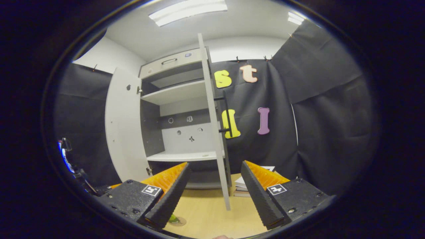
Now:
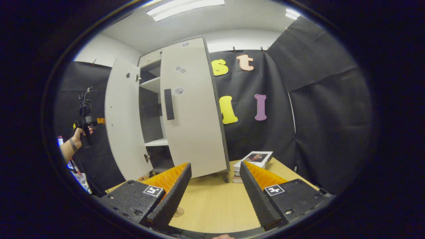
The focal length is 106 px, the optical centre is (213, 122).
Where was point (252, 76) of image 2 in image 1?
[256, 88]
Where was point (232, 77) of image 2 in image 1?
[235, 89]
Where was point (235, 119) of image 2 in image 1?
[238, 134]
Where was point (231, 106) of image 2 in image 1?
[234, 120]
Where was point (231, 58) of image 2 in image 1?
[234, 69]
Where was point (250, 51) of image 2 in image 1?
[253, 60]
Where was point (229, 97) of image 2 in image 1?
[232, 111]
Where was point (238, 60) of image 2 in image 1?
[242, 71]
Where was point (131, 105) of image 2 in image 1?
[132, 119]
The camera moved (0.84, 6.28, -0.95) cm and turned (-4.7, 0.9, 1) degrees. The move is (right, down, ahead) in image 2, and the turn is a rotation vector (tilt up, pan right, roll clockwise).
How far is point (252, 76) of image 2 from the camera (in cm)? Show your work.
Same point in image 1: (256, 88)
Lens distortion: too large to triangulate
Depth by eye ≈ 100.2 cm
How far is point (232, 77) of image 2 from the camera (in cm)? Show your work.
Same point in image 1: (235, 89)
Lens distortion: too large to triangulate
Depth by eye ≈ 102.7 cm
